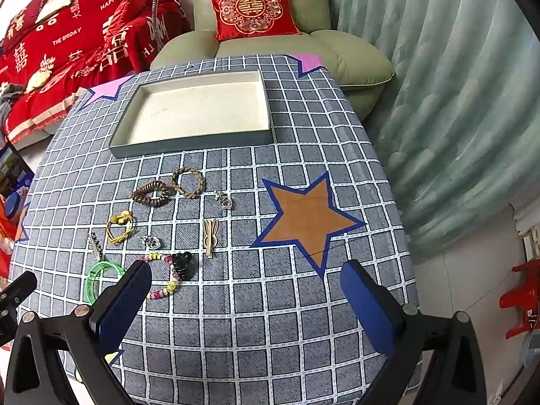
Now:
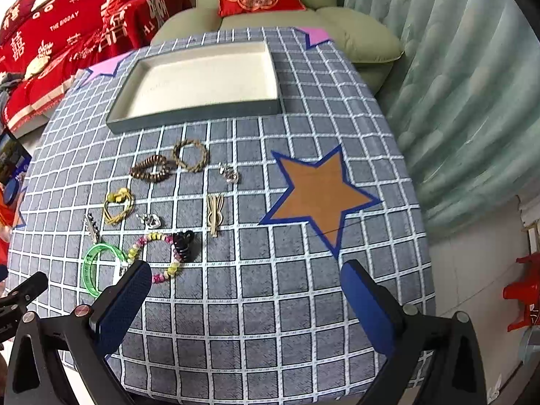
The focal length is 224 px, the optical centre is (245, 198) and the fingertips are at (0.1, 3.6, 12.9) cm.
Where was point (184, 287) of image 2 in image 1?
[182, 303]
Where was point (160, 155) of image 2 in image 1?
[160, 181]
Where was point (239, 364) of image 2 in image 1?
[232, 374]
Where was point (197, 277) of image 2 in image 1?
[193, 294]
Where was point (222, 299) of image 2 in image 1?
[216, 314]
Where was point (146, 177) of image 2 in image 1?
[147, 202]
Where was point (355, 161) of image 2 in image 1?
[341, 187]
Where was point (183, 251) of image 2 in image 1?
[181, 271]
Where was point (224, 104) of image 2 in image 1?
[219, 134]
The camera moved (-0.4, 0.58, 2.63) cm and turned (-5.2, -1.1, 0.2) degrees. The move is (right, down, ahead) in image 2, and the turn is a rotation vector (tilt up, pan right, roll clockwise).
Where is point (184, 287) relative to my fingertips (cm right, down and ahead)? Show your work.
Same point in image 1: (182, 303)
Lens distortion: too large to triangulate
Depth by eye ≈ 23.3 cm
Right of the camera ≈ -6.8 cm
Down from the camera ≈ 10.0 cm
Offset = (right, down, depth) - fingertips = (-6.8, 10.0, 23.3) - (0.1, 3.6, 12.9) = (-6.9, 6.4, 10.4) cm
Would the fingertips close on that exact spot? no
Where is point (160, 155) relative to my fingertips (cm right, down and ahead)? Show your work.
Same point in image 1: (160, 181)
Lens distortion: small
With the camera's turn undone = (160, 181) rotated by (5.2, 1.1, -0.2) degrees = (164, 161)
Disparity in y = 161 - 155 = 6 px, too small to triangulate
Depth by eye ≈ 29.3 cm
Right of the camera ≈ -11.8 cm
Down from the camera ≈ -6.1 cm
Offset = (right, down, depth) - fingertips = (-11.8, -6.1, 29.3) - (0.1, 3.6, 12.9) = (-11.9, -9.7, 16.4) cm
Would the fingertips close on that exact spot? no
